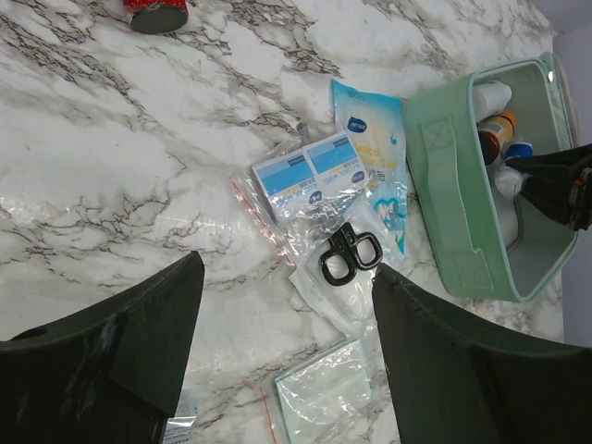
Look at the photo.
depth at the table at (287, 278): 30.7 cm
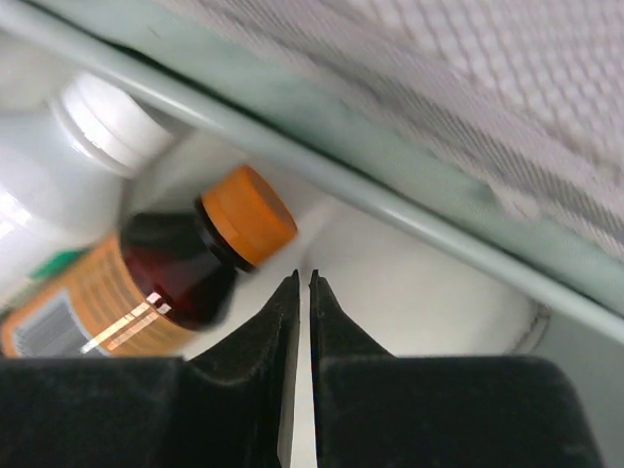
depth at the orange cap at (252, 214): 11.1 cm
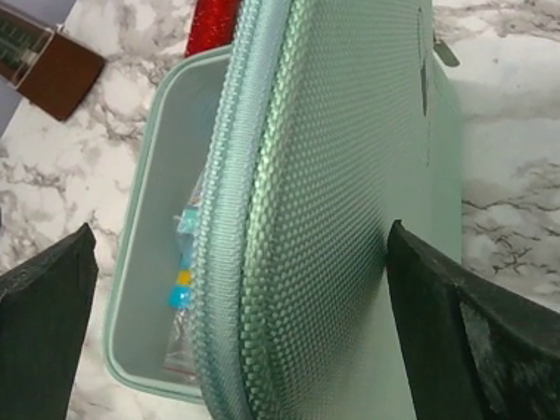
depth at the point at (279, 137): 10.8 cm
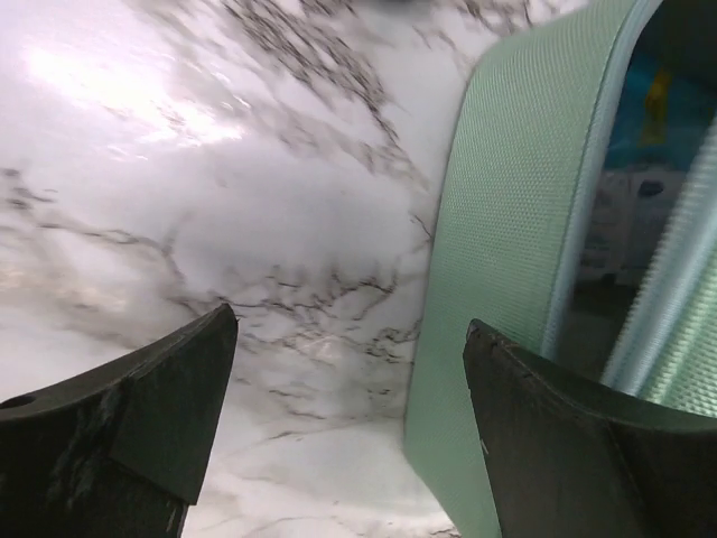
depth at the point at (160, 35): 14.9 cm
